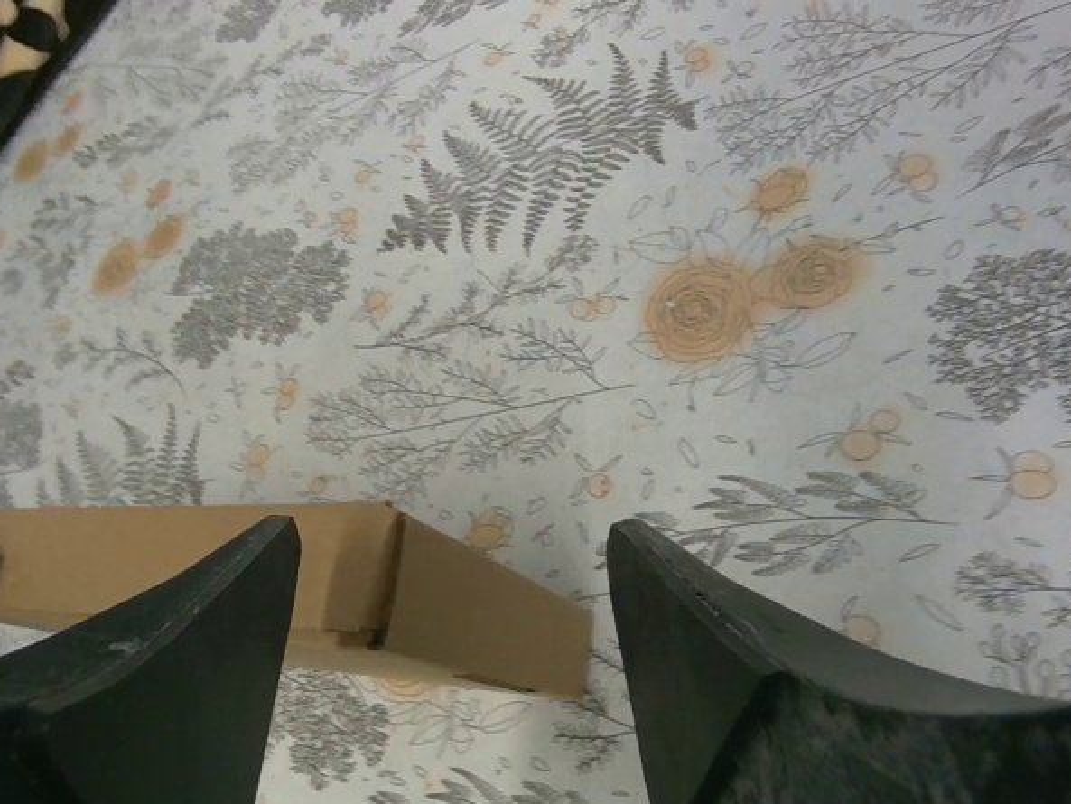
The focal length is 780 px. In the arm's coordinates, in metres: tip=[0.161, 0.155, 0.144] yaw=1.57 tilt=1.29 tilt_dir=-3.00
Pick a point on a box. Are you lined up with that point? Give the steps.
Box: pixel (412, 613)
Where the gripper would land, going straight down: (641, 633)
Error right in the image ≈ -0.023 m
Error up in the image ≈ -0.009 m (measured parallel to the ground, though from here the point appears above the landing spot)
Image right, in the arm's axes = (cos(yaw), sin(yaw)) = (cos(1.57), sin(1.57)) = (0.001, 1.000)
Image up, in the arm's axes = (-sin(yaw), cos(yaw)) = (-1.000, 0.001)
Move = error right × image right + error up × image up = -0.023 × (0.001, 1.000) + (-0.009) × (-1.000, 0.001) = (0.009, -0.023) m
New position = tip + move = (0.161, 0.155) + (0.009, -0.023) = (0.170, 0.132) m
Distance to move = √(0.009² + (-0.023)²) = 0.025 m
Lined up (within 0.02 m)? 0.025 ≥ 0.02, so no
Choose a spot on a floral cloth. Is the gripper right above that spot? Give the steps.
Floral cloth: pixel (737, 270)
Where the gripper would land, going straight down: (641, 633)
Error right in the image ≈ 0.049 m
Error up in the image ≈ 0.132 m
Image right, in the arm's axes = (cos(yaw), sin(yaw)) = (cos(1.57), sin(1.57)) = (0.001, 1.000)
Image up, in the arm's axes = (-sin(yaw), cos(yaw)) = (-1.000, 0.001)
Move = error right × image right + error up × image up = 0.049 × (0.001, 1.000) + 0.132 × (-1.000, 0.001) = (-0.132, 0.049) m
New position = tip + move = (0.161, 0.155) + (-0.132, 0.049) = (0.029, 0.204) m
Distance to move = √((-0.132)² + 0.049²) = 0.141 m
Lined up (within 0.02 m)? 0.141 ≥ 0.02, so no
